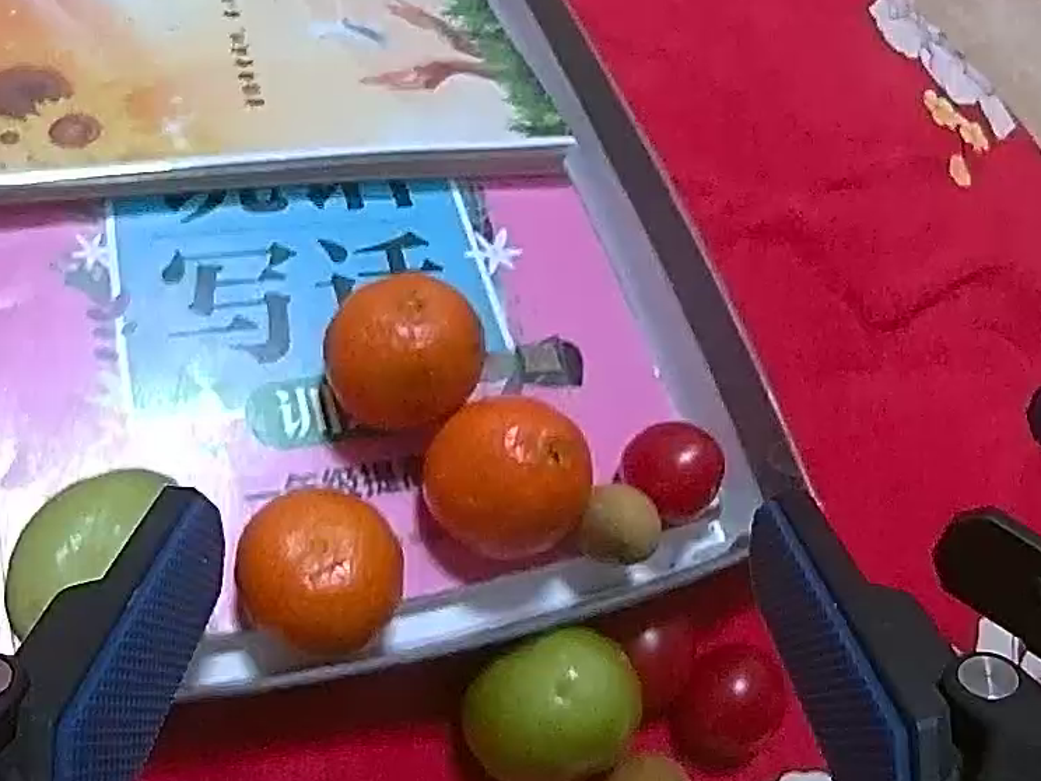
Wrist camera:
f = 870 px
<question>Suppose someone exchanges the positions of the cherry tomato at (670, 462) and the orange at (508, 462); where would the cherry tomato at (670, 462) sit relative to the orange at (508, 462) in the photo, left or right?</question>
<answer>Left.</answer>
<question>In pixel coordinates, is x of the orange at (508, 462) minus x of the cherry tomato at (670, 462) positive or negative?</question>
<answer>Negative.</answer>
